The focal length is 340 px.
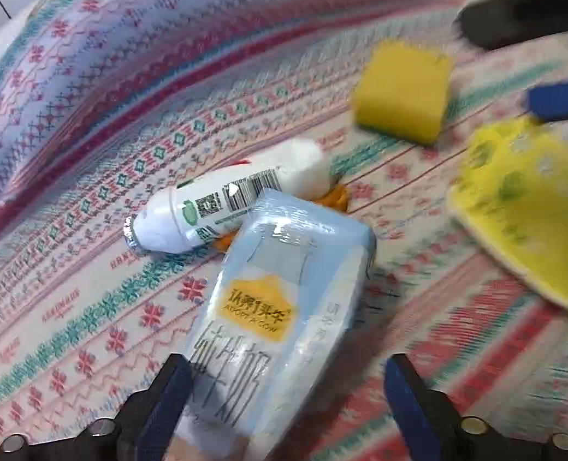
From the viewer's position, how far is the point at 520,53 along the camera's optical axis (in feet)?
0.836

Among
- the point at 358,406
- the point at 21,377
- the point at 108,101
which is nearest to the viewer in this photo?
the point at 358,406

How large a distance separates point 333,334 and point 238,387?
0.132 ft

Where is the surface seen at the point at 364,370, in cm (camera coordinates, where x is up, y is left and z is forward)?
(-6.4, -3.7, 14.2)

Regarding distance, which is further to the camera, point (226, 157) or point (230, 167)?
point (226, 157)

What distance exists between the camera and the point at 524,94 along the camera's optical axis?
220 millimetres

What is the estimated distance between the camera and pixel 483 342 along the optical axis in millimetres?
136

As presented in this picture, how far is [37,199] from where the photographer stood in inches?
9.23

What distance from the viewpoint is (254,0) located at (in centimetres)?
21.9

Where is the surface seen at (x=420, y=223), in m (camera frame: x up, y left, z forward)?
(0.005, -0.075, 0.175)

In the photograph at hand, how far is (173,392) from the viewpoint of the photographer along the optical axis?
0.294 feet

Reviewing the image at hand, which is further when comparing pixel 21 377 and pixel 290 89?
pixel 290 89

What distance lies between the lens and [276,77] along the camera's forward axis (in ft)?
0.839

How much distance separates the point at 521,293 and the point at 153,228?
0.201 meters

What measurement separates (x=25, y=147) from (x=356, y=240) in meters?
0.250

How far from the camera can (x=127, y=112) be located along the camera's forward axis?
0.779 feet

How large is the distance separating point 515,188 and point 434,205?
50 mm

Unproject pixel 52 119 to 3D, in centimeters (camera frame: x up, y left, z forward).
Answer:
(8.8, 17.0, 19.6)

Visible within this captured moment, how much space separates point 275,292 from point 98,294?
132 millimetres

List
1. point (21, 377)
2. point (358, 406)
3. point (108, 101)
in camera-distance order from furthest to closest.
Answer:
point (108, 101)
point (21, 377)
point (358, 406)

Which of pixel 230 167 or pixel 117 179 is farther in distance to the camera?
pixel 117 179

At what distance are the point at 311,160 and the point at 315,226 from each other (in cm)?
5.5

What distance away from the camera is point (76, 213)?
0.225 metres
